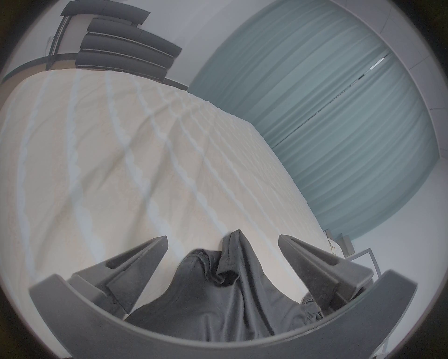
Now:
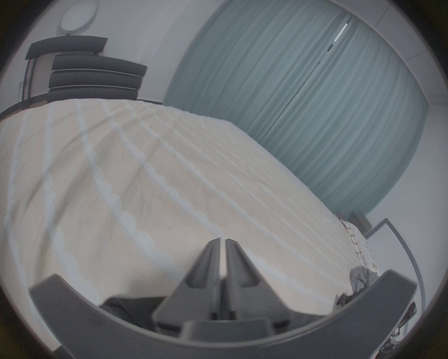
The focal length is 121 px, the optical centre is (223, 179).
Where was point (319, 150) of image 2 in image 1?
[324, 170]
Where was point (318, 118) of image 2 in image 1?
[331, 141]
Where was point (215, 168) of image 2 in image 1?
[245, 170]
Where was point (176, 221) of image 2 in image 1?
[227, 204]
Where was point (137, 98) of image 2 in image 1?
[165, 78]
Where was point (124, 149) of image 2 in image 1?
[187, 141]
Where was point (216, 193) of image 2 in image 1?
[246, 189]
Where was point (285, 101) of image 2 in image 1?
[305, 117]
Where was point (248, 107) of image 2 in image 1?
[270, 114]
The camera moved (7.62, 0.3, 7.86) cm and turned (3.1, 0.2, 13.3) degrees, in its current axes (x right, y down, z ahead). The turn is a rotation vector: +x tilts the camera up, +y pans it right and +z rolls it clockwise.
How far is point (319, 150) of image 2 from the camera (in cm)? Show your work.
Same point in image 1: (324, 170)
Lens distortion: too large to triangulate
Depth by eye ~ 101.1 cm
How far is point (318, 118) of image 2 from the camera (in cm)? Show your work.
Same point in image 1: (331, 141)
Lens distortion: too large to triangulate
Depth by eye ~ 91.7 cm
